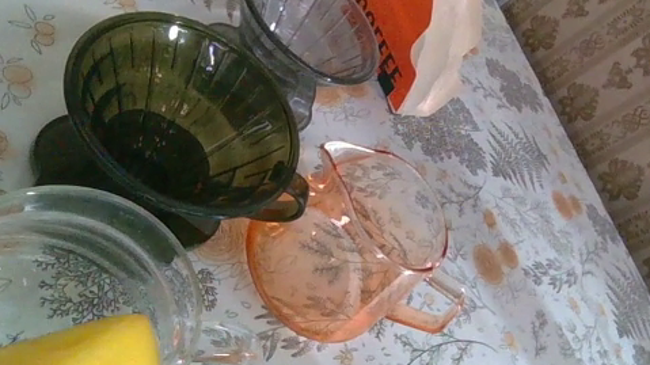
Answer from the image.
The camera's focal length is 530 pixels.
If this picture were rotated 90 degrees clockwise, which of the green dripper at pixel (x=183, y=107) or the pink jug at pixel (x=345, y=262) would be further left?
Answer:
The pink jug.
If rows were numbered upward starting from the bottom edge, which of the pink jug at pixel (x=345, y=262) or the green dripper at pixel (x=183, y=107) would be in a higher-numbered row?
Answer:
The green dripper.
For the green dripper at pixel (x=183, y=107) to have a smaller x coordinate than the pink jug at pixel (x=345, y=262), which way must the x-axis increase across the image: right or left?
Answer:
Right.
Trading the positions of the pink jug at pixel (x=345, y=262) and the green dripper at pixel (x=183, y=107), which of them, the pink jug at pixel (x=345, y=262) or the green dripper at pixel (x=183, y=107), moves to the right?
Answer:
The green dripper.
